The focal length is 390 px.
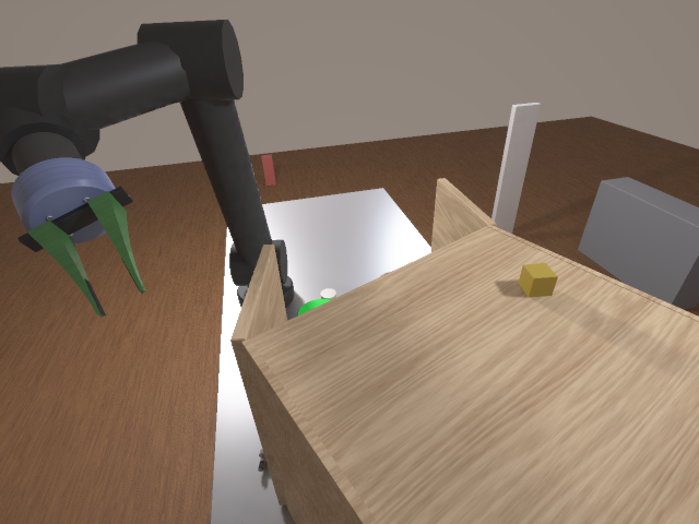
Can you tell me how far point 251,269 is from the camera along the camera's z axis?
2.603 ft

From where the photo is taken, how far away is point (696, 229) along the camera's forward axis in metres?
1.896

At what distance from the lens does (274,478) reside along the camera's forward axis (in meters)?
0.480

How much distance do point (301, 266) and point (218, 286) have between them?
1674mm

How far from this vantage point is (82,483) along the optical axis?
1483 mm

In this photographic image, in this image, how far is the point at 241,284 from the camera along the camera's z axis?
2.699ft

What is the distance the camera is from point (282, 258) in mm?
820

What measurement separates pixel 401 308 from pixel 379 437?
135 mm

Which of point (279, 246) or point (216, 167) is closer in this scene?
point (216, 167)

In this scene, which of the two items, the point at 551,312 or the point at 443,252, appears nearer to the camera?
the point at 551,312

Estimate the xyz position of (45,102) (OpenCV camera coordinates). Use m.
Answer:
(-0.308, -0.162, 0.390)

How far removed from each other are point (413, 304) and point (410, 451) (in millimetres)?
150

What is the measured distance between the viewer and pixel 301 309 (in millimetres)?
682

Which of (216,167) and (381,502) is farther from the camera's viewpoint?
(216,167)

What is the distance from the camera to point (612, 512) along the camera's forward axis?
0.219 m

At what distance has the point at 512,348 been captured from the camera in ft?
1.060

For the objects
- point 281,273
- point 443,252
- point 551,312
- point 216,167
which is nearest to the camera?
point 551,312

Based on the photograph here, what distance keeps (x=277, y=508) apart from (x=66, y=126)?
526mm

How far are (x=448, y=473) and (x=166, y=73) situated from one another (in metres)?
0.515

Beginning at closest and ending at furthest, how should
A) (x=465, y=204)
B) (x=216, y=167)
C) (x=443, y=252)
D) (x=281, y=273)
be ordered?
(x=443, y=252), (x=465, y=204), (x=216, y=167), (x=281, y=273)

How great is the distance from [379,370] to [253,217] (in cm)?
47.0

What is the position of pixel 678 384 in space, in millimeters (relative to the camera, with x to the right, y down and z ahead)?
(245, 91, 287)

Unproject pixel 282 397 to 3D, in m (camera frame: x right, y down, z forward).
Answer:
(-0.051, 0.103, 0.291)
